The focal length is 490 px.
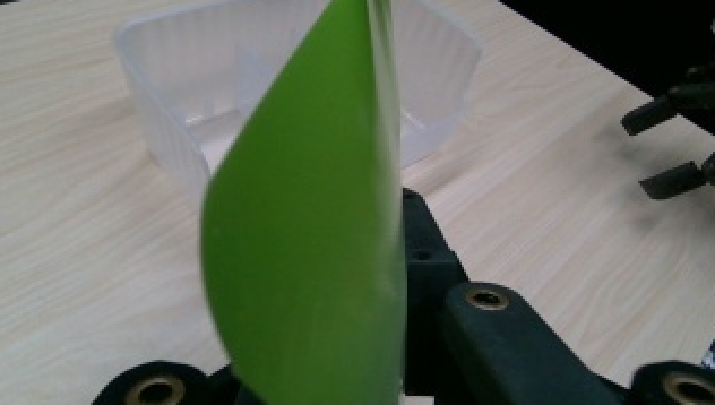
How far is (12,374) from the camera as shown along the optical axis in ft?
0.811

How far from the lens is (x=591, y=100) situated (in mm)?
529

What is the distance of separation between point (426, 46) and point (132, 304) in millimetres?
292

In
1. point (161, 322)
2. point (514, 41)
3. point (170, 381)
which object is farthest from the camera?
point (514, 41)

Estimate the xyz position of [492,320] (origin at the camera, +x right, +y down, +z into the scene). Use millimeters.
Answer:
(20, 17, 72)

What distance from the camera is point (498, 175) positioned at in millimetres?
423

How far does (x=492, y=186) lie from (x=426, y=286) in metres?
0.342

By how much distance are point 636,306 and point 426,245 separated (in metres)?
0.340

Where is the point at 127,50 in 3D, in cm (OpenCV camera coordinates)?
(-14.6, -9.6, 30.9)

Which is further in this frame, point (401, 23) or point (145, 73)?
point (401, 23)

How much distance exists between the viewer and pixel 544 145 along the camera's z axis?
0.462m

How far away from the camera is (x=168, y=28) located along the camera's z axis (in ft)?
1.062

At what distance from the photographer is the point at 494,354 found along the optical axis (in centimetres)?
6.5

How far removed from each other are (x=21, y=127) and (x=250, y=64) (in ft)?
0.569

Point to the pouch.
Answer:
[313, 293]

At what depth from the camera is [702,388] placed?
0.061 meters

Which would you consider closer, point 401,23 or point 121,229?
point 121,229

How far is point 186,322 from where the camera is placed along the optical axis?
28.4cm

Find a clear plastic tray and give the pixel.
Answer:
(166, 69)
